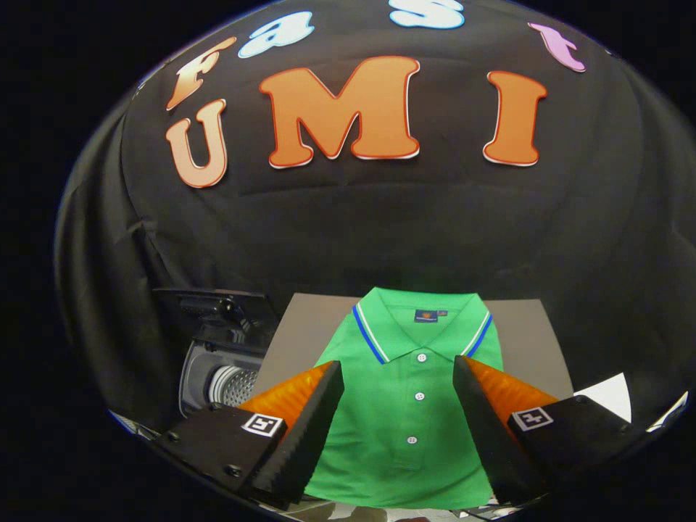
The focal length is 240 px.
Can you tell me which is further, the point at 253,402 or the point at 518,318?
the point at 518,318

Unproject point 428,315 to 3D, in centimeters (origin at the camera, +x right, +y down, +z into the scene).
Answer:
(10.2, 8.1, 28.8)

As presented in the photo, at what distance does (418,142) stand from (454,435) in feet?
1.832

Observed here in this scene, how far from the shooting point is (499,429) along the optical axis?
0.056 meters

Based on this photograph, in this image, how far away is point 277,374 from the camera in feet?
0.844

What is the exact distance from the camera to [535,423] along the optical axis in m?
0.046

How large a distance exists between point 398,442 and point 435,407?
57mm

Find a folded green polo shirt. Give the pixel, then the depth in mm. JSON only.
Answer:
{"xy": [408, 405], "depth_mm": 189}

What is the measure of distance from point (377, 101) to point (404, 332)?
0.490 metres

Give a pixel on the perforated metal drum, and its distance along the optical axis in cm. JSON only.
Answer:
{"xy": [234, 386], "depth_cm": 50.2}

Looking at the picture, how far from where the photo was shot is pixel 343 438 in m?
0.170

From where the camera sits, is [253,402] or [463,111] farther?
[463,111]

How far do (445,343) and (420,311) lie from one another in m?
0.067

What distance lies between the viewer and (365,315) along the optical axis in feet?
0.934

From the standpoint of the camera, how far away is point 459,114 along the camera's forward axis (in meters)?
0.364

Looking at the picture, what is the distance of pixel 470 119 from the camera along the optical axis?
0.366 m

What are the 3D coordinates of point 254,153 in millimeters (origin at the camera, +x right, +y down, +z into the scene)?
(-243, -299, 499)

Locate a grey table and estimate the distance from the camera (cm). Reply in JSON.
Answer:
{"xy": [531, 341], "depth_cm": 23.4}

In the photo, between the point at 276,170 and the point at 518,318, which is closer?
the point at 518,318

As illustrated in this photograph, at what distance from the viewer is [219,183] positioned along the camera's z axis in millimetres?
562
